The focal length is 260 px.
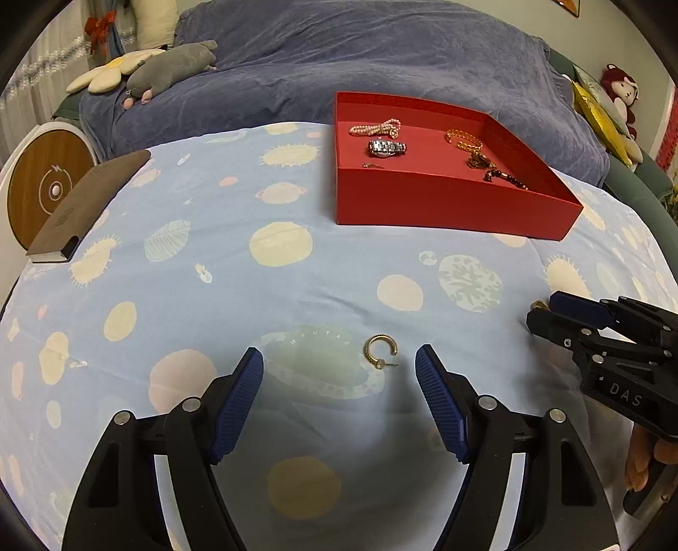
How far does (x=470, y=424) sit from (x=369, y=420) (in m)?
0.06

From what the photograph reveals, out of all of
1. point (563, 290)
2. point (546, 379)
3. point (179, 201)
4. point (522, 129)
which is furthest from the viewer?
point (522, 129)

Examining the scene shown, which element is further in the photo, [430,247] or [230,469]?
[430,247]

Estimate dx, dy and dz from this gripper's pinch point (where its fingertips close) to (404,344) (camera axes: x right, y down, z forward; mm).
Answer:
(36, -1, 11)

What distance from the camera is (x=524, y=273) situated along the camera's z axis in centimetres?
17.7

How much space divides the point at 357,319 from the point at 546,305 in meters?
0.15

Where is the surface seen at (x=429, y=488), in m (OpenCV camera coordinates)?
(0.043, 0.099, 0.094)

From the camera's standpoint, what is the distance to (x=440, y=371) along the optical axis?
9.4 cm

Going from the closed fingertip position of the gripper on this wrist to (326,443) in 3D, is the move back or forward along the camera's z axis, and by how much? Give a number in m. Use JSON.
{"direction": "back", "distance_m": 0.022}

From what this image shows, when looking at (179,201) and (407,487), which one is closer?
(407,487)

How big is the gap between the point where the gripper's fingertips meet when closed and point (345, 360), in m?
0.007

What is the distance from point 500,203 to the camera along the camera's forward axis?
174 millimetres

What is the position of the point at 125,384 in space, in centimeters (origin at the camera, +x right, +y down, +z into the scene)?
(-13.3, 6.2, 11.3)

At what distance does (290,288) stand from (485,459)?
137 mm

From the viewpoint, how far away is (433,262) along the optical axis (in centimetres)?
17.8

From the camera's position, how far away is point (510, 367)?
13.2 centimetres

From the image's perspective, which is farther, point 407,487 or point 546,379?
point 546,379

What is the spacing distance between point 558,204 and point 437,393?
0.684 feet

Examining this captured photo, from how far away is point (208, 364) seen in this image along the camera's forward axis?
128 mm

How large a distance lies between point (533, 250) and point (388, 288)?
0.16 meters

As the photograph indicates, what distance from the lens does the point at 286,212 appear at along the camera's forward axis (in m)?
0.20

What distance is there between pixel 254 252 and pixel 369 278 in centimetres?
8.2

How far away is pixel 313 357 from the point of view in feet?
0.44

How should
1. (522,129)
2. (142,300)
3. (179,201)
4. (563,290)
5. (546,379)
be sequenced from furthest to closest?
(522,129) > (179,201) > (563,290) > (142,300) > (546,379)

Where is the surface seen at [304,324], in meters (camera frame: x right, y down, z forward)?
(-0.020, 0.022, 0.146)

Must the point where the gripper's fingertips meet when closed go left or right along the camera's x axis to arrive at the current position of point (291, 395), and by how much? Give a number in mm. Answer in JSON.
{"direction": "left", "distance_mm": 24}

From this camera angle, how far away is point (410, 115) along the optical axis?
1.046 ft
